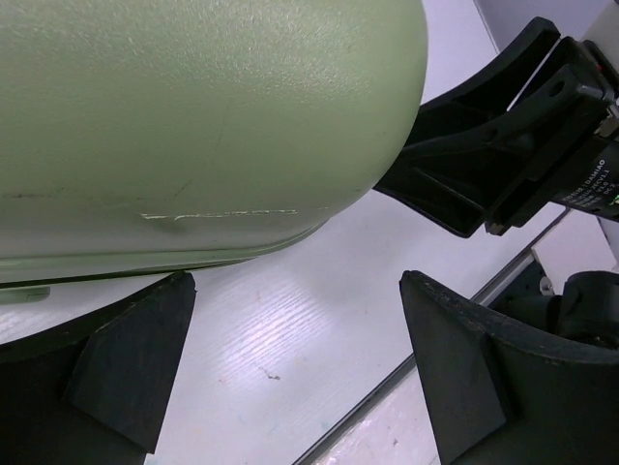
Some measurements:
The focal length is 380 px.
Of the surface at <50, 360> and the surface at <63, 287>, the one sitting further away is the surface at <63, 287>.
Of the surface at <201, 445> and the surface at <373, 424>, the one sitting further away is the surface at <373, 424>.
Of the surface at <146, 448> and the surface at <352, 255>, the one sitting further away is the surface at <352, 255>.
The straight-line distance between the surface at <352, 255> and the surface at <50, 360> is 32.1 centimeters.
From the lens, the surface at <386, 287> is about 39.1 centimeters away.
